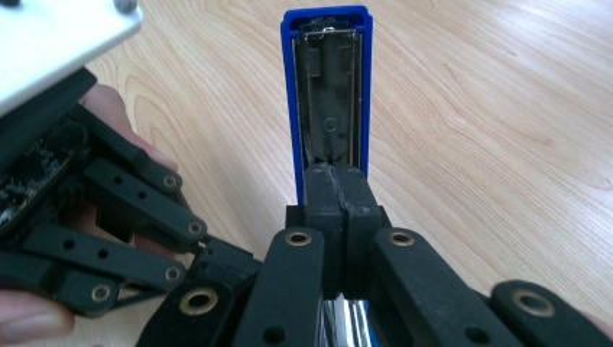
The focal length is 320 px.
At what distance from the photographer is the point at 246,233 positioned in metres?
0.182

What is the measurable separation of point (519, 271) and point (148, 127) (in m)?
0.253

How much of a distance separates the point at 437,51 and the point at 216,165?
0.677ft

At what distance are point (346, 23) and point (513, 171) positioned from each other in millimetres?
168

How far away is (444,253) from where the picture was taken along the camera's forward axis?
0.172 m

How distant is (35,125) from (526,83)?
0.296m

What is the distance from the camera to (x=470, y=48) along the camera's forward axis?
26.8 centimetres

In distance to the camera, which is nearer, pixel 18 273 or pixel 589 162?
pixel 18 273

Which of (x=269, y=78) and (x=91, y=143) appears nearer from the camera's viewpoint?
(x=91, y=143)

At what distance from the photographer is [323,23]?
91mm

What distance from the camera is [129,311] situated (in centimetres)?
16.1

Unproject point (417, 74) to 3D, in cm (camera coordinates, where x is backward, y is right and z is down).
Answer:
(-25.1, 8.9, -7.9)

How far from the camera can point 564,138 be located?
21.3 cm

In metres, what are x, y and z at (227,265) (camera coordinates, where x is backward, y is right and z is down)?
(-0.123, -0.031, 0.036)

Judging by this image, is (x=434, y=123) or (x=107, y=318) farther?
(x=434, y=123)

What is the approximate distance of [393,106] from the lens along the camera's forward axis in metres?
0.233

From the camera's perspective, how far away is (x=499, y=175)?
7.80 inches

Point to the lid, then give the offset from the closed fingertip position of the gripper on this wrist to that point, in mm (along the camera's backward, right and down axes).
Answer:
(327, 87), offset (18, -2, -32)
